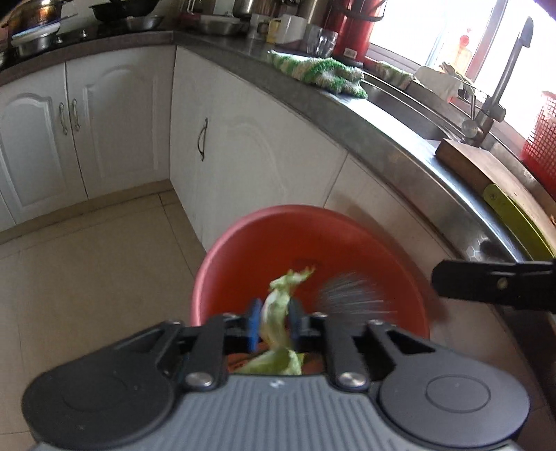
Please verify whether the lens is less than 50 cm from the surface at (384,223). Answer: yes
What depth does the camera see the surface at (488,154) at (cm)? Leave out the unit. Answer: 35.9
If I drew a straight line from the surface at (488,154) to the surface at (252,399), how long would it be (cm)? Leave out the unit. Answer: 56.1
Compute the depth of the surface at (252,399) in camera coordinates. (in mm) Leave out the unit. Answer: 52
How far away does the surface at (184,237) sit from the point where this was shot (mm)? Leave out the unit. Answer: 958
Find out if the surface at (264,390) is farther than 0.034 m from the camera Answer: yes
